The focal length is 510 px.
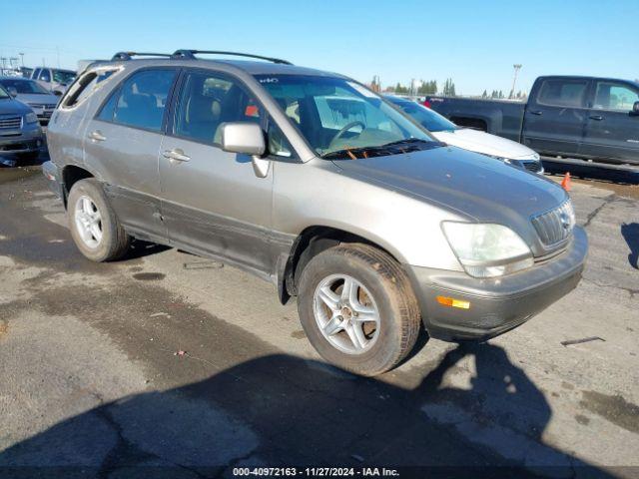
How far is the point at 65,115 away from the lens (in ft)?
16.4

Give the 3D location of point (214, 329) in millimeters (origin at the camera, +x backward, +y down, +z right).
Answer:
(-3721, 657, -766)

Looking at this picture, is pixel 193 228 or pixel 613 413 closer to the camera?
pixel 613 413

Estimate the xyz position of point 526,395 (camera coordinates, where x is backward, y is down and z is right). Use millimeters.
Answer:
(-3035, 926, 1228)

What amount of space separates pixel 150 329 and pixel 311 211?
153 centimetres

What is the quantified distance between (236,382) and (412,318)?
1.12 meters

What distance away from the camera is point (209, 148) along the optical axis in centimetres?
371

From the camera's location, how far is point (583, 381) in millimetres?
3186

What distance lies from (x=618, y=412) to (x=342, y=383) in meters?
1.57

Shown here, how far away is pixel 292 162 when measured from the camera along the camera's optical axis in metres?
3.30

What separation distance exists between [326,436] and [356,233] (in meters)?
1.13

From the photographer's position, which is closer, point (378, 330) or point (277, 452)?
point (277, 452)

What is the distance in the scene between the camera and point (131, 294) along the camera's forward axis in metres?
4.29

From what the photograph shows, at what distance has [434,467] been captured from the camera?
243 centimetres

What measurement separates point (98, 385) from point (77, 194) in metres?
2.54

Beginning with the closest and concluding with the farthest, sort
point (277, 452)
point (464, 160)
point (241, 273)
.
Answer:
point (277, 452)
point (464, 160)
point (241, 273)

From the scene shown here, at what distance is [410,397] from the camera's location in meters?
2.97

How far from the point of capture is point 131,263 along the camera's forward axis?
501 centimetres

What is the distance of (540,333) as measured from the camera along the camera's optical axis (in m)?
3.78

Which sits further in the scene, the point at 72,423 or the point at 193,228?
the point at 193,228

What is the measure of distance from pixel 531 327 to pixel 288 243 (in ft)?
6.52

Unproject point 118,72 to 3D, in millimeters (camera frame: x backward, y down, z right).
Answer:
(-4672, -1526, -1836)

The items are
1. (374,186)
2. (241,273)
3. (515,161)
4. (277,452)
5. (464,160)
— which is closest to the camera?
(277,452)
